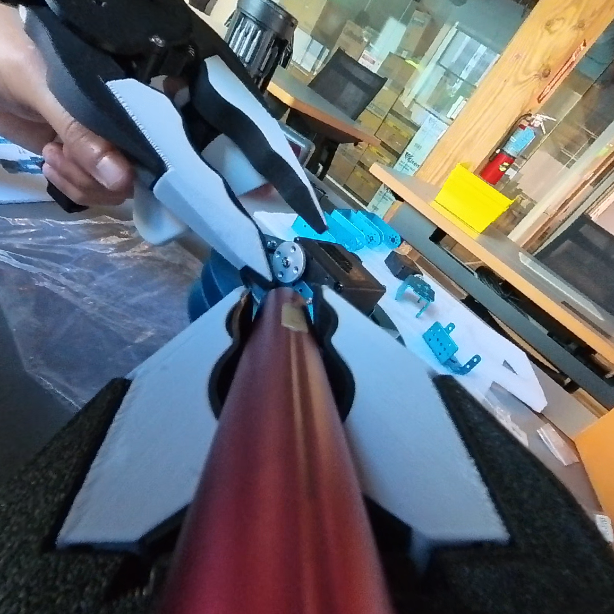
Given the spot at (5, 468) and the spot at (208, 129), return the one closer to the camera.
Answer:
the spot at (5, 468)
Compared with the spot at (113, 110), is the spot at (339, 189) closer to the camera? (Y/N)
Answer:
N
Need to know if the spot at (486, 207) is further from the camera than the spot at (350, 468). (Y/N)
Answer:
Y
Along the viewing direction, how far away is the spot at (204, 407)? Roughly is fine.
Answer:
about 3 in
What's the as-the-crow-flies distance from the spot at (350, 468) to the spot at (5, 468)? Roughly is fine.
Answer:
about 6 in
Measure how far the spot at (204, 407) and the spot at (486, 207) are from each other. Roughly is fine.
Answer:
about 59 in
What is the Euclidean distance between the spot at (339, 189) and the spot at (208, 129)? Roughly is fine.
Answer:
about 173 in
